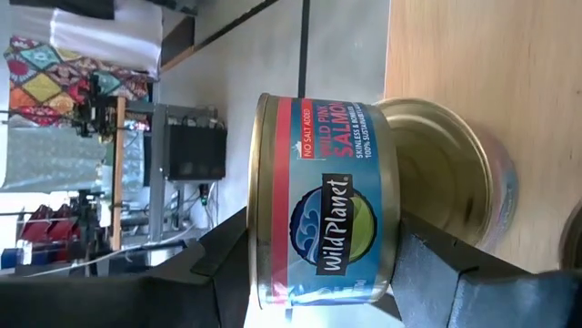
The gold-lidded tin near x=324, y=208 appears at a camera distance of 3 inches.
Tip to tip, the gold-lidded tin near x=324, y=208 measures about 3 inches.
